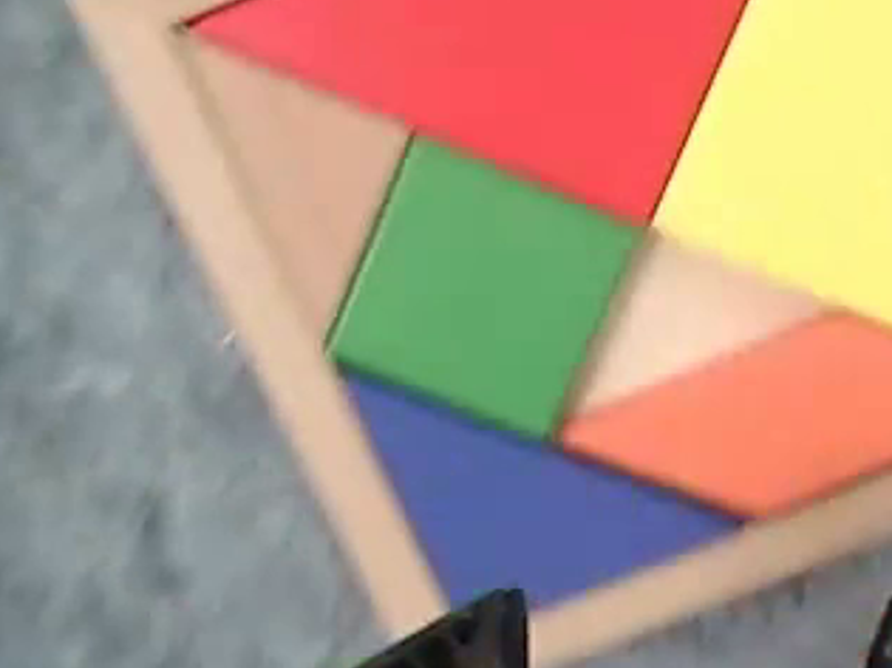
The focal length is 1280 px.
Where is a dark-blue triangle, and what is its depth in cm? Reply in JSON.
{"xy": [505, 499], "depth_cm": 20.6}
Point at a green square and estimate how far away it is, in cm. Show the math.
Location: (488, 292)
Endpoints: (369, 246), (594, 339)
Apparent span = sqrt((594 - 369)^2 + (339 - 246)^2) = 243 px
Physical span: about 3.8 cm
Distance from the camera = focal length * physical span / apparent span = 1280 * 3.8 / 243 = 20.0 cm
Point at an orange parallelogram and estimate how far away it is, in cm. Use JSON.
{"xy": [799, 411], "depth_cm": 21.1}
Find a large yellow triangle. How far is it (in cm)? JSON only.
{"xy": [856, 123], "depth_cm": 19.9}
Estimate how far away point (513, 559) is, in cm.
20.9
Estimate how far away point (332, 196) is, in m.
0.196
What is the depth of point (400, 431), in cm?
20.2
